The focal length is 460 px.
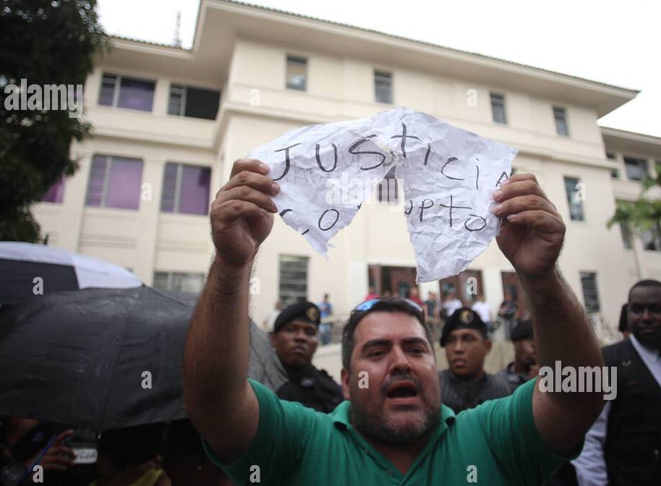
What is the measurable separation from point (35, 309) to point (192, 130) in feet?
51.0

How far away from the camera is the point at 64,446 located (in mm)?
3443

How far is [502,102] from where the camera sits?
756 inches

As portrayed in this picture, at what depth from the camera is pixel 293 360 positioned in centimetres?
399

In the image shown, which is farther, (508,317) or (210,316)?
(508,317)

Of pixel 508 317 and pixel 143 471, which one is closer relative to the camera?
pixel 143 471

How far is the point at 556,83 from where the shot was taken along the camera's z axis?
19.0m

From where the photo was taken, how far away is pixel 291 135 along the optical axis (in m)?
1.60

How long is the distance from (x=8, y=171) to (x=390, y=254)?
1123 centimetres

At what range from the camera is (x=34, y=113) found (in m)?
7.10

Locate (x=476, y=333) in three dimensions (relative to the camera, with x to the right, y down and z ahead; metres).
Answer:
(1.17, 0.72, 3.63)

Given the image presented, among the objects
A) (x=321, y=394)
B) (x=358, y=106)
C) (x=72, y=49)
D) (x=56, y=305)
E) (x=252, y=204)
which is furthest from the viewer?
(x=358, y=106)

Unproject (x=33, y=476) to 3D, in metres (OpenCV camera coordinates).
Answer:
(-1.90, 1.49, 3.17)

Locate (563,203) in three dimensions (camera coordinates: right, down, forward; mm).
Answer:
(9350, -1587, 17730)

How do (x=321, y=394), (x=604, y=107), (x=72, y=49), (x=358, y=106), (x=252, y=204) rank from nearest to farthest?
(x=252, y=204) < (x=321, y=394) < (x=72, y=49) < (x=358, y=106) < (x=604, y=107)

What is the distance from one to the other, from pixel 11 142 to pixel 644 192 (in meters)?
23.1

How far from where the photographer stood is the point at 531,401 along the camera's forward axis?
63.9 inches

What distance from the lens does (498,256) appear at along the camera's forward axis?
16.6 m

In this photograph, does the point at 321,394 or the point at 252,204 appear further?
the point at 321,394

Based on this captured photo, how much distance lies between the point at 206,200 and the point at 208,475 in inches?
605

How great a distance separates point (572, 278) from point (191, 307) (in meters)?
17.0

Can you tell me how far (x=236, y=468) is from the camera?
163cm

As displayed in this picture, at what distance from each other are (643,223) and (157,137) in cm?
1954
